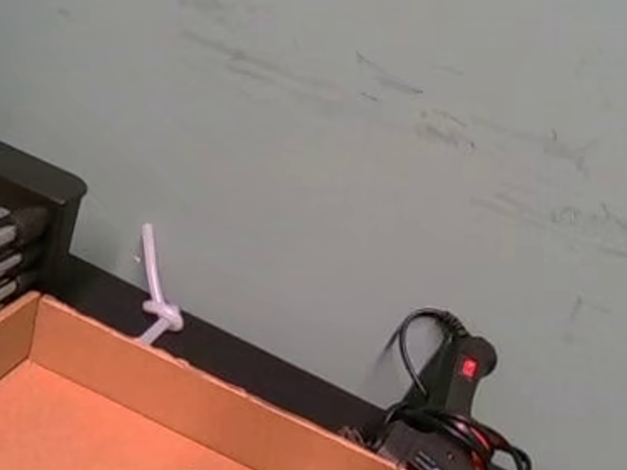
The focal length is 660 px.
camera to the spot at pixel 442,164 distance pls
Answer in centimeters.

35.2 cm from the camera.

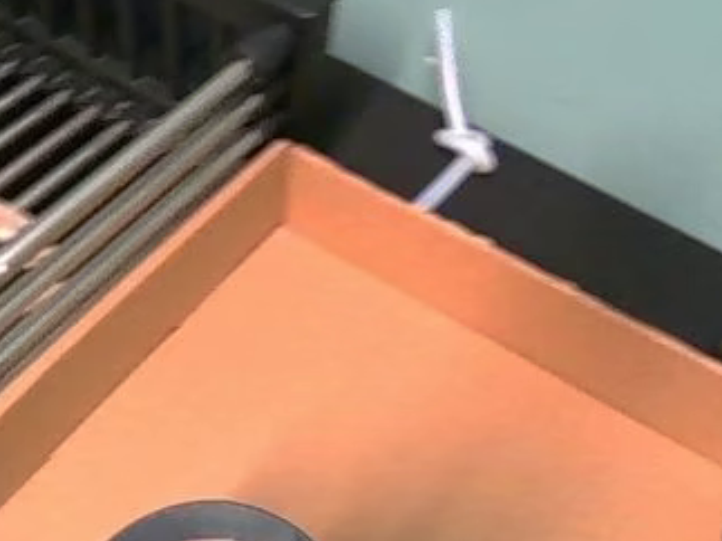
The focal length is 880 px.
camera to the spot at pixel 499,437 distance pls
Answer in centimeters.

29.1 cm from the camera.

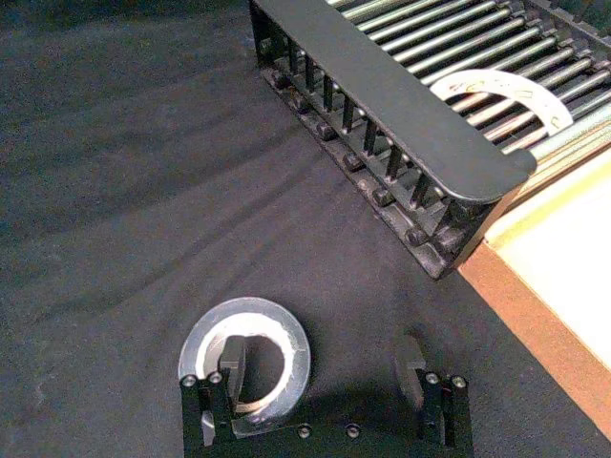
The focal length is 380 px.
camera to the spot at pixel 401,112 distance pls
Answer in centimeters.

15.3 cm from the camera.

